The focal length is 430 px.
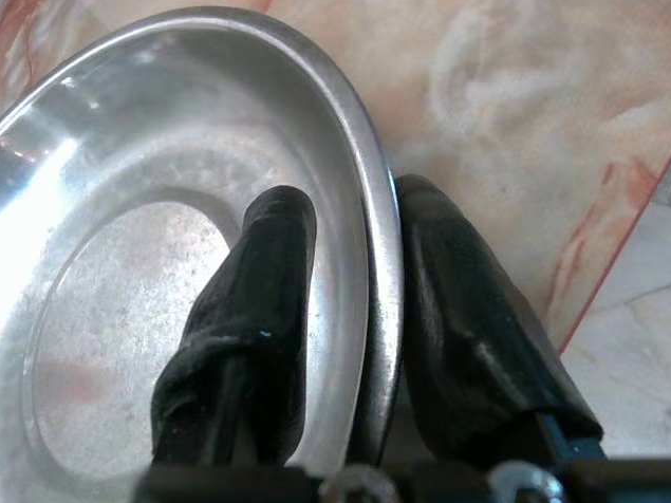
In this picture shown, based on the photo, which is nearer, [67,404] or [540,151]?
[540,151]

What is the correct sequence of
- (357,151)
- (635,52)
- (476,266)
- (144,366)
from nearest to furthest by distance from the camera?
(476,266) → (357,151) → (635,52) → (144,366)

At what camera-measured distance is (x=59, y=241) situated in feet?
0.564

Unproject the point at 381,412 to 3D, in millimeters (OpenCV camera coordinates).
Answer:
(7, 25, 65)

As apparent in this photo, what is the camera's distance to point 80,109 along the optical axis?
161 mm

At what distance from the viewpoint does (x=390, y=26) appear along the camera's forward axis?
5.49 inches

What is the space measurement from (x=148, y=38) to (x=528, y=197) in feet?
0.418

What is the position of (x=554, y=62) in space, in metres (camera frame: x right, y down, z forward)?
(0.059, -0.051, 0.112)

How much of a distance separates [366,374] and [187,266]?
0.093 meters

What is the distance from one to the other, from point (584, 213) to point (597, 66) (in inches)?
1.63

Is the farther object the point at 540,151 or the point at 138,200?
the point at 138,200

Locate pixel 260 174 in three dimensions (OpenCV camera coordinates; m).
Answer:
(-0.025, -0.025, 0.138)

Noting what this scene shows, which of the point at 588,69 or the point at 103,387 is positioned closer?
the point at 588,69

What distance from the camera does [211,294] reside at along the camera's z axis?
67 mm

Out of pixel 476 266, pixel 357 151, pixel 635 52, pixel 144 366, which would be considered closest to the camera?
pixel 476 266

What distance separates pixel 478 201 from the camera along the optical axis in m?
0.111

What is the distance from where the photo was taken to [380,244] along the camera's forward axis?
7.2 cm

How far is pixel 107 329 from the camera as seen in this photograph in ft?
0.483

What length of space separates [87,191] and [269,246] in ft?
0.462

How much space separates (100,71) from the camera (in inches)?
5.99

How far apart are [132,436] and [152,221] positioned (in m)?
0.073

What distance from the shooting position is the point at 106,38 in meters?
0.144

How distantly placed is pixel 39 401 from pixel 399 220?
0.482 feet
